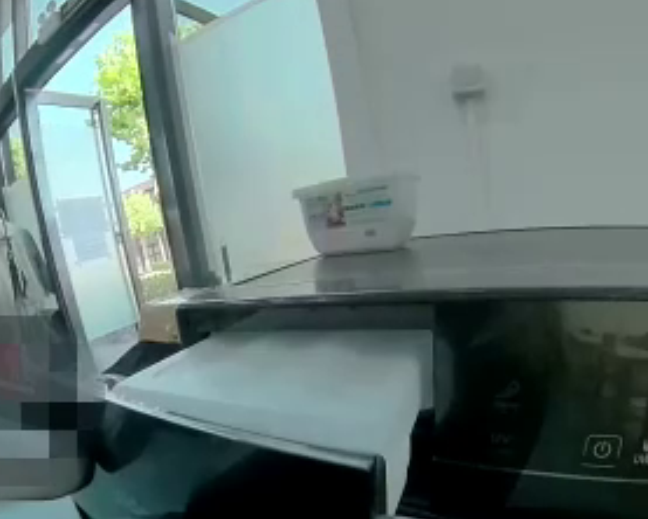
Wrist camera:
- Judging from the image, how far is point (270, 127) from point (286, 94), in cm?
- Somewhere around 14.9 centimeters.
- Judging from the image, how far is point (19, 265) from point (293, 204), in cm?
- Somewhere around 223.2 centimeters.
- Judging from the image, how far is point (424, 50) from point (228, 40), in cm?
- Somewhere around 100.7 centimeters.
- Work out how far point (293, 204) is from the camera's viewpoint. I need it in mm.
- Roughly 1484 millimeters.
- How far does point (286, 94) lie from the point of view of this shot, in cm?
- The camera is 144.0 centimeters from point (286, 94).
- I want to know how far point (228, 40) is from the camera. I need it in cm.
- Estimated at 154.1 centimeters.
